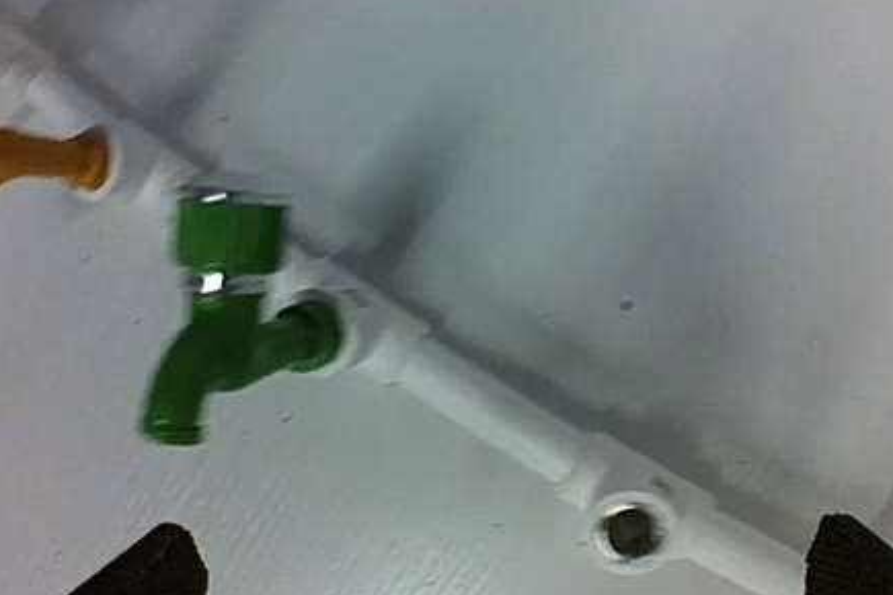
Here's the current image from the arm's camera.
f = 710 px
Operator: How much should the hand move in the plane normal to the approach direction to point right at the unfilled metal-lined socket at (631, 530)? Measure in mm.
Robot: right 47, then down 137
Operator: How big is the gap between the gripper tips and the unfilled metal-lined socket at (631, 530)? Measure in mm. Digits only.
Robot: 182
